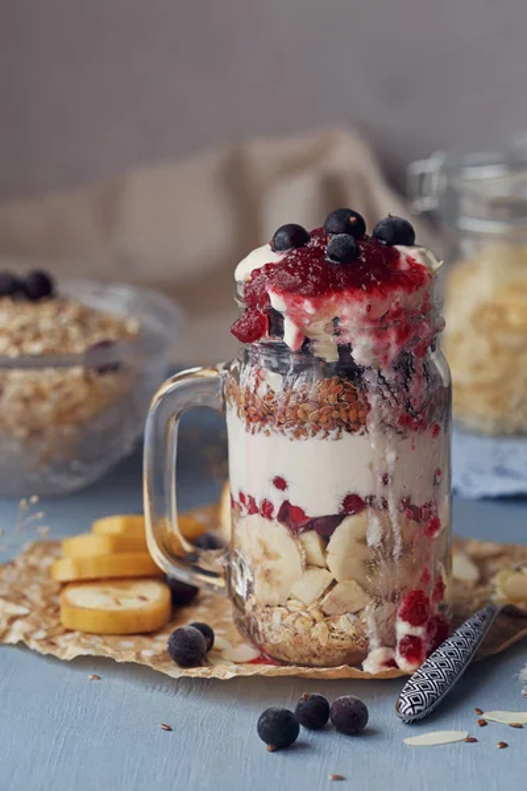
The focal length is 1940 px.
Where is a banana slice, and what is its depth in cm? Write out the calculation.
Location: (138, 525)
Endpoints: (92, 525), (206, 526)
Apparent size = sqrt((206 - 92)^2 + (526 - 525)^2) = 114 px
Actual size ≈ 4.1 cm
Depth = focal length * actual size / apparent size = 1940 * 4.1 / 114 = 69.8 cm
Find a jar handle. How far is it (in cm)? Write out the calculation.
Location: (165, 479)
Endpoints: (178, 373), (178, 579)
Apparent size = 579 - 373 = 206 px
Actual size ≈ 6.9 cm
Depth = focal length * actual size / apparent size = 1940 * 6.9 / 206 = 65.0 cm
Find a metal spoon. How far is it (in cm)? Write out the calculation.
Location: (447, 665)
Endpoints: (401, 719), (506, 604)
Apparent size = sqrt((506 - 401)^2 + (719 - 604)^2) = 156 px
Actual size ≈ 4.8 cm
Depth = focal length * actual size / apparent size = 1940 * 4.8 / 156 = 59.7 cm
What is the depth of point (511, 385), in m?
0.808
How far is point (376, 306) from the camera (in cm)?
58.4
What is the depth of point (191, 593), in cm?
66.9
